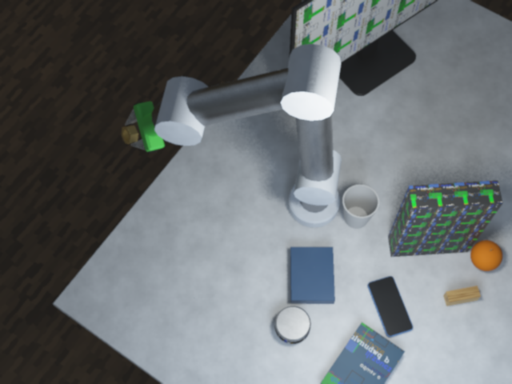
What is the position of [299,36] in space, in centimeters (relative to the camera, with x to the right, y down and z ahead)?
(10.1, -36.0, 174.0)

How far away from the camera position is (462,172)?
77.13 inches

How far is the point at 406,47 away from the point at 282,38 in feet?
1.139

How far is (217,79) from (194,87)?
64.32 inches

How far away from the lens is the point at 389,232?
1.892 m

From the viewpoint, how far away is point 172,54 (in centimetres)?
319.2

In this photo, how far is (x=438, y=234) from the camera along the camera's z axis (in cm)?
174.1

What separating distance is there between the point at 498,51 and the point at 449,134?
310mm

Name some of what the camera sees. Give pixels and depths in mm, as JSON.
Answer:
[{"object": "cup", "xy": [359, 206], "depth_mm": 1911}]

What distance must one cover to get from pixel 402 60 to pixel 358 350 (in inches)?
32.74

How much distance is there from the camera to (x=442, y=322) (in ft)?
5.891

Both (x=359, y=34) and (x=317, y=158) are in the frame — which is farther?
(x=359, y=34)

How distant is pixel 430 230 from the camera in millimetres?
1713

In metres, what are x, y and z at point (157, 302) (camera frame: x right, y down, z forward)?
(-0.239, 0.268, 1.823)

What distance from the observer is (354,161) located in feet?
6.483

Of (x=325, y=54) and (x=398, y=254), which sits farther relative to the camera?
(x=398, y=254)

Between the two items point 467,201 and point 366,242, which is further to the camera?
point 366,242

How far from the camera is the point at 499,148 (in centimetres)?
198.7
